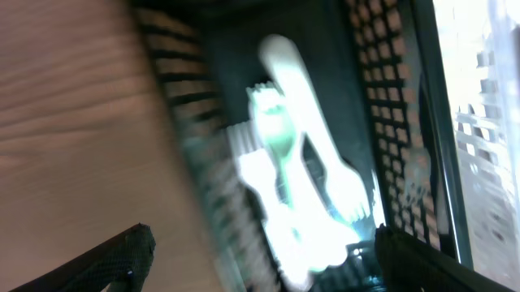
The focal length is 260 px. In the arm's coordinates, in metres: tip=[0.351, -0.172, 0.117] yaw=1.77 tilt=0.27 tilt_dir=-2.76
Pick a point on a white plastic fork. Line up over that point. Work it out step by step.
White plastic fork: at (253, 163)
Where the gripper would land: (268, 157)
Gap right in the image ≈ -0.012 m
Gap up in the image ≈ -0.005 m
Image right, in the arm's axes = (cos(yaw), sin(yaw)) = (cos(1.77), sin(1.77)) = (-0.198, 0.980)
Image up, in the arm's axes = (-sin(yaw), cos(yaw)) = (-0.980, -0.198)
Move = gap right × image right + gap up × image up = -0.012 × (-0.198, 0.980) + (-0.005) × (-0.980, -0.198) = (0.007, -0.011) m
Goal = tip + move = (0.351, -0.172) + (0.007, -0.011) = (0.358, -0.183) m
Distance to move = √(0.007² + (-0.011)²) = 0.013 m
Lined up before moving (within 0.02 m)? 0.013 < 0.02, so yes
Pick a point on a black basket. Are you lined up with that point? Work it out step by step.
Black basket: at (367, 40)
Where the gripper would land: (268, 157)
Gap right in the image ≈ 0.072 m
Gap up in the image ≈ 0.092 m
Image right, in the arm's axes = (cos(yaw), sin(yaw)) = (cos(1.77), sin(1.77)) = (-0.198, 0.980)
Image up, in the arm's axes = (-sin(yaw), cos(yaw)) = (-0.980, -0.198)
Move = gap right × image right + gap up × image up = 0.072 × (-0.198, 0.980) + 0.092 × (-0.980, -0.198) = (-0.104, 0.052) m
Goal = tip + move = (0.351, -0.172) + (-0.104, 0.052) = (0.247, -0.120) m
Distance to move = √((-0.104)² + 0.052²) = 0.116 m
Lined up (within 0.02 m)? 0.116 ≥ 0.02, so no
